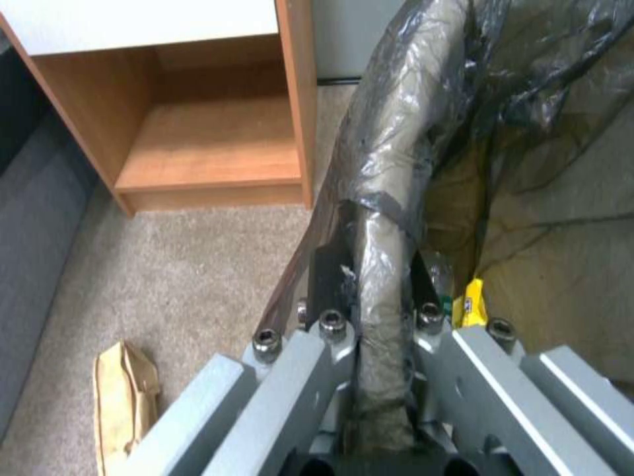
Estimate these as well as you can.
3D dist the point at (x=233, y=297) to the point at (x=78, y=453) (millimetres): 278
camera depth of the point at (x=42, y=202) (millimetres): 580
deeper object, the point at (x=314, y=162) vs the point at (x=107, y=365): point at (x=314, y=162)
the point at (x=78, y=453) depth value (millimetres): 472
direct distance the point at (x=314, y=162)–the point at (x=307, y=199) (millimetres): 87
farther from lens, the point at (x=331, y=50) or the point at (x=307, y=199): point at (x=331, y=50)
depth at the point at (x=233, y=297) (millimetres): 570
